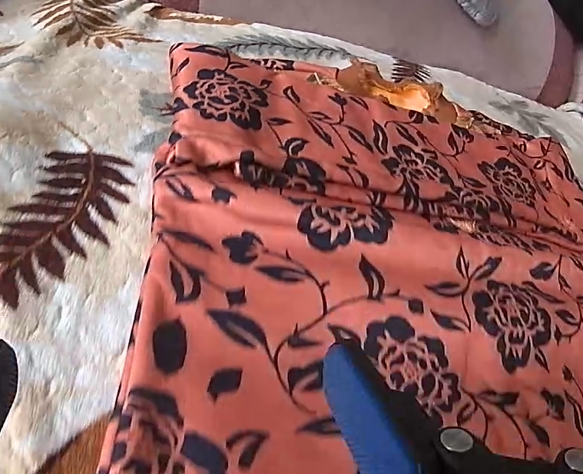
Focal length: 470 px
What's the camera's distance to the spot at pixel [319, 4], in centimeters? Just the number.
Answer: 61
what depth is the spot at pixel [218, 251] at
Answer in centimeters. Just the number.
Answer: 26
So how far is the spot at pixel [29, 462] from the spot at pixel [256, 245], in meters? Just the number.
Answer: 0.17
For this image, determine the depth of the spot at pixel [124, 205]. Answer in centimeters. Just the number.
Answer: 28
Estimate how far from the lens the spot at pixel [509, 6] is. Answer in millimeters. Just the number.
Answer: 669
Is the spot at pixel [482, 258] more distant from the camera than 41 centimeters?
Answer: No.
